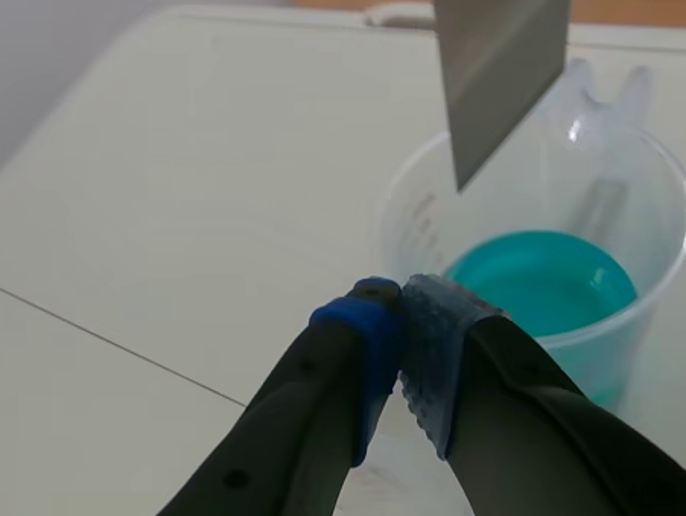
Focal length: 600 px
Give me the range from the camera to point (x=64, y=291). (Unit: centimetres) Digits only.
35.2
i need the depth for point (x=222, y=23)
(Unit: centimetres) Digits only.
44.5
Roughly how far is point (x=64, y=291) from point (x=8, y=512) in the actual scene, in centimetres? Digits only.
12.4
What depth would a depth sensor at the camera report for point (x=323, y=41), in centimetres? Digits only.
39.4
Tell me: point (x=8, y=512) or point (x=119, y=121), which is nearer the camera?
point (x=8, y=512)
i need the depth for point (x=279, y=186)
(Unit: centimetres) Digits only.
34.1
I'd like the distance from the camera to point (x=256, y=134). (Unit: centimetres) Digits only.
36.9
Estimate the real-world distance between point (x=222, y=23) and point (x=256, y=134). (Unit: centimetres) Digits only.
12.7
